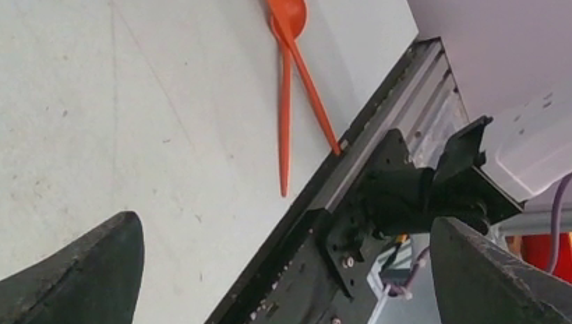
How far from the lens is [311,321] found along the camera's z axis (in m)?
0.500

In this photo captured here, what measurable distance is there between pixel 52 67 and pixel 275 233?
0.222 m

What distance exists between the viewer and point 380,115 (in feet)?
2.135

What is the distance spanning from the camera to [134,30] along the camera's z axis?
394 millimetres

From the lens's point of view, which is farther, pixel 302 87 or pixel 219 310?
pixel 302 87

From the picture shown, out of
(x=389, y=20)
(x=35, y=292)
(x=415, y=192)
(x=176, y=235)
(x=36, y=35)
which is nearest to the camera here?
(x=35, y=292)

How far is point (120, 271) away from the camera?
0.426 feet

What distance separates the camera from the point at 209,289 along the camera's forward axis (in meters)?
0.417

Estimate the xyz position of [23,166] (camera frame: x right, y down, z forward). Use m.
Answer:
(-0.140, 0.003, 0.321)

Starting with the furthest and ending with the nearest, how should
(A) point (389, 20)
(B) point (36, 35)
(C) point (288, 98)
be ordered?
(A) point (389, 20)
(C) point (288, 98)
(B) point (36, 35)

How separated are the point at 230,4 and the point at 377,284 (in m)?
0.302

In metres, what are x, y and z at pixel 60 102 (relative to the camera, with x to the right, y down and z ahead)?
(-0.129, -0.034, 0.343)

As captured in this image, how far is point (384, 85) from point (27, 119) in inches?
17.17

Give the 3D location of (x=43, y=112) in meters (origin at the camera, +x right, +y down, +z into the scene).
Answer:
(-0.135, -0.028, 0.334)

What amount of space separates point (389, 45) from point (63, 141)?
448 millimetres

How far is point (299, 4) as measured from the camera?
0.519 metres

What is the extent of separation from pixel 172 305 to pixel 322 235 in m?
0.174

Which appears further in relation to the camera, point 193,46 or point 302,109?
point 302,109

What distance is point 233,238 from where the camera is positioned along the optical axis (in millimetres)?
445

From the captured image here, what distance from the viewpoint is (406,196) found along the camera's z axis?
553 mm

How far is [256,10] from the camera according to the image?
50.1 centimetres

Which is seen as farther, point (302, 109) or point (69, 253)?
point (302, 109)

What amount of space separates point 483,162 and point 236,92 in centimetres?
20.7
